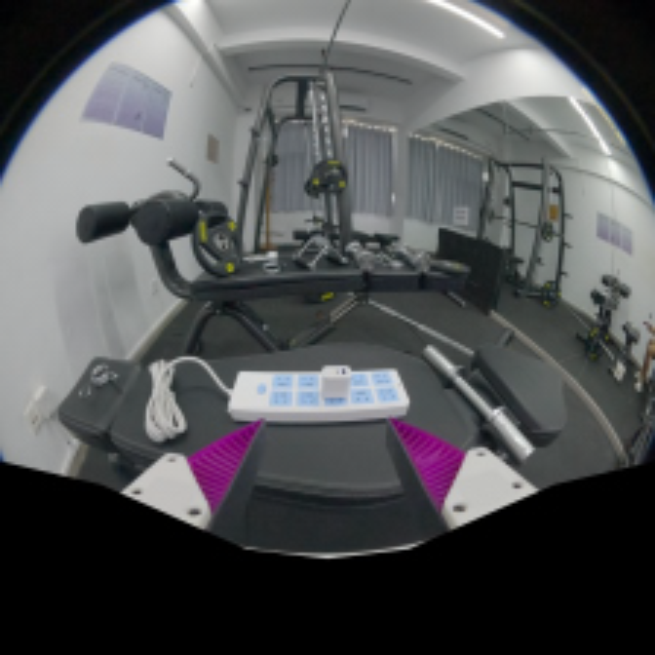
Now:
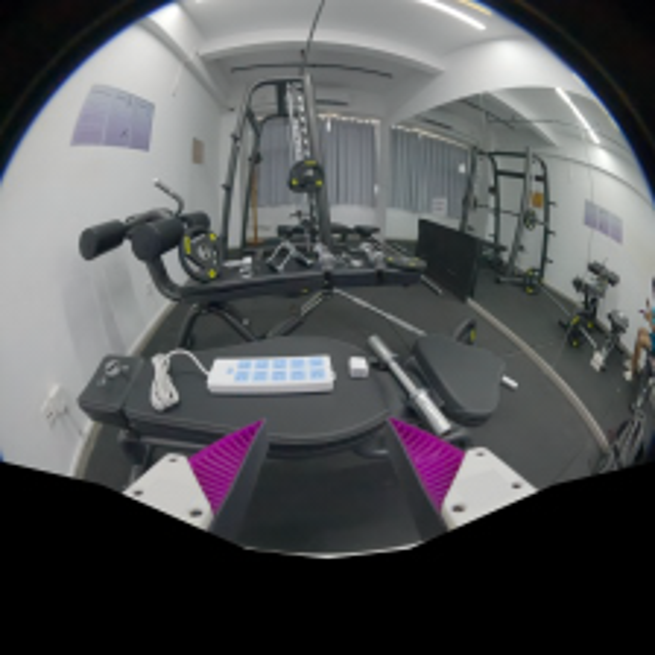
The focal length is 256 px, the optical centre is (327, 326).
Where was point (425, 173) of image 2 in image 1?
[441, 184]
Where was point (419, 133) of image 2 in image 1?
[436, 142]
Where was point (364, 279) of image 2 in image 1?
[404, 283]
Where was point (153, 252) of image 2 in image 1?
[162, 235]
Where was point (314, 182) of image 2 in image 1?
[337, 183]
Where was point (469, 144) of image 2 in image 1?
[485, 155]
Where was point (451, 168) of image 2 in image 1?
[466, 179]
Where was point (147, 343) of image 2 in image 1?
[149, 348]
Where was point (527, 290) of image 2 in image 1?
[545, 304]
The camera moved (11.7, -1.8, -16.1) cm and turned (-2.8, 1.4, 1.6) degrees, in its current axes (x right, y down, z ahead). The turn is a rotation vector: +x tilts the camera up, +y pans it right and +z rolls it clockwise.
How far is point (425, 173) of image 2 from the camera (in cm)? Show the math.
Same point in image 1: (441, 184)
Lens distortion: too large to triangulate
Depth ~ 412.7 cm
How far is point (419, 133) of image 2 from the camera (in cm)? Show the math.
Same point in image 1: (436, 142)
Lens distortion: too large to triangulate
Depth ~ 367.5 cm
